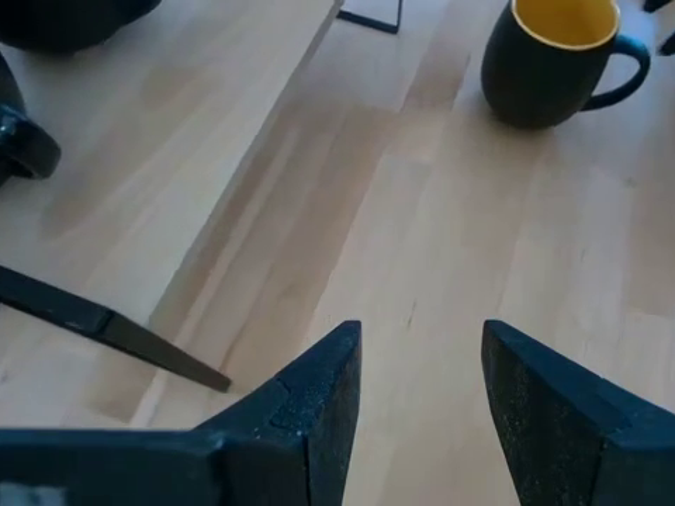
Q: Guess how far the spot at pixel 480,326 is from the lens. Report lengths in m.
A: 0.354 m.
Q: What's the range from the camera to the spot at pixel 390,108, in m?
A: 0.447 m.
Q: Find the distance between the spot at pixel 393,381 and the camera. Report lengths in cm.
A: 34.1 cm.
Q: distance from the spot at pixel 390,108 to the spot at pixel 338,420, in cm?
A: 41.1 cm.
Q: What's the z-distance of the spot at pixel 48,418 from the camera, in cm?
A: 34.2 cm.
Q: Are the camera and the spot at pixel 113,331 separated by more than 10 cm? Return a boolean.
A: True
